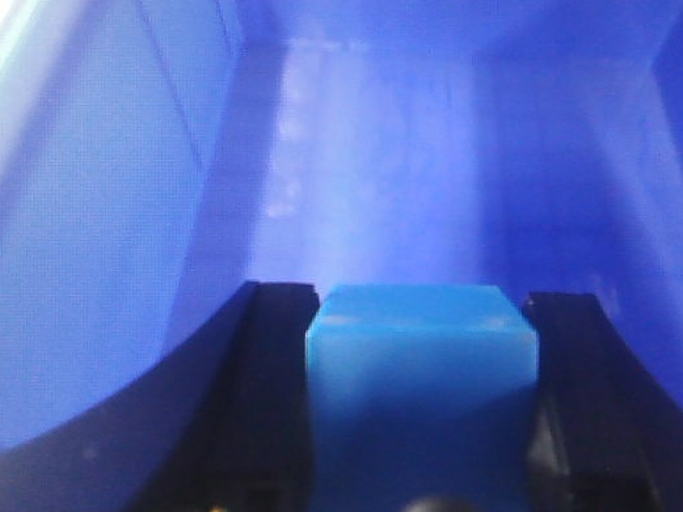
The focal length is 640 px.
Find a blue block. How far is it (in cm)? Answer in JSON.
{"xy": [422, 373], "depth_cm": 9.2}
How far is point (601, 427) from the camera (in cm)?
8.1
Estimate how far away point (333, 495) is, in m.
0.095
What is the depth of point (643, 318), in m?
0.371
